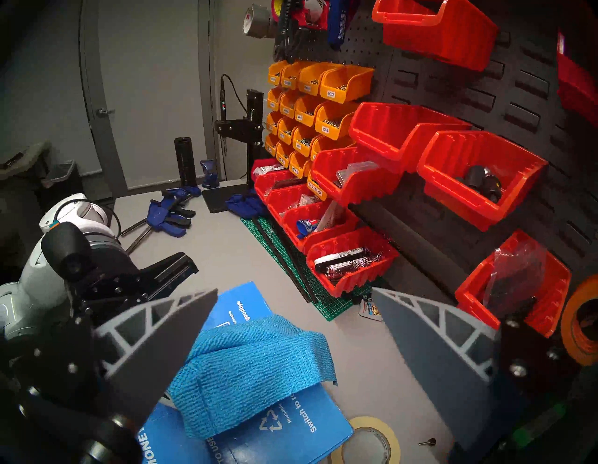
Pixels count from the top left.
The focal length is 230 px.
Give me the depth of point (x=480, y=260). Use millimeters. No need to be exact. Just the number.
334
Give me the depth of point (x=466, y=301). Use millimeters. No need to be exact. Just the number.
222
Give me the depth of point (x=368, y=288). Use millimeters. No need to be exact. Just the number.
565
